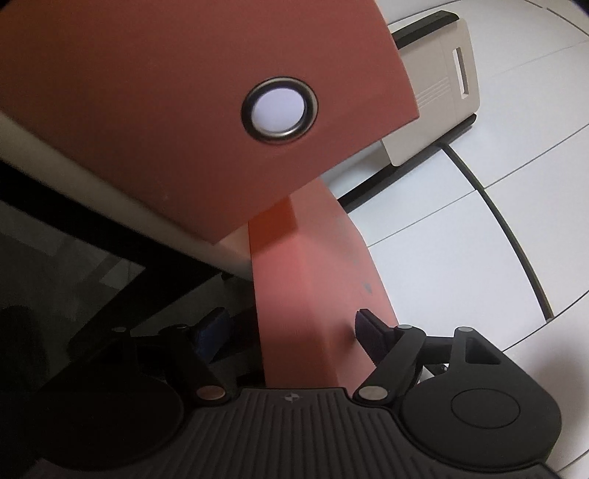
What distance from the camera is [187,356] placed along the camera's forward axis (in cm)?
7.8

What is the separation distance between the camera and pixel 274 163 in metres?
0.10

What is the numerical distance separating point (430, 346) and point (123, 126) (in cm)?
12.7

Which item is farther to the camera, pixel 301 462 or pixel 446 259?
pixel 446 259

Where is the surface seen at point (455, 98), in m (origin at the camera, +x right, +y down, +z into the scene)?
(0.399, -0.360, 0.513)

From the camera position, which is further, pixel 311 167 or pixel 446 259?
pixel 446 259

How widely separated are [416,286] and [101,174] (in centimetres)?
58.7

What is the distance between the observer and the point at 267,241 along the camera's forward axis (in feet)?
0.51

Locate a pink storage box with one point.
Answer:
(147, 122)

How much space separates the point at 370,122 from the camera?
9.7 centimetres

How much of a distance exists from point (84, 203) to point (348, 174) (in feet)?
2.48

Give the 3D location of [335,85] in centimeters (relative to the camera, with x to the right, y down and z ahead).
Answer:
(1.5, -5.4, 8.0)

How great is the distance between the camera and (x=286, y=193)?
11.5 centimetres

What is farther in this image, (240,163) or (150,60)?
(240,163)

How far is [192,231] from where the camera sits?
115mm

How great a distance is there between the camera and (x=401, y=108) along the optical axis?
94 millimetres

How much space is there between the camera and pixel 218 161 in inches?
3.59

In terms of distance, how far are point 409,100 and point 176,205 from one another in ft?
0.33
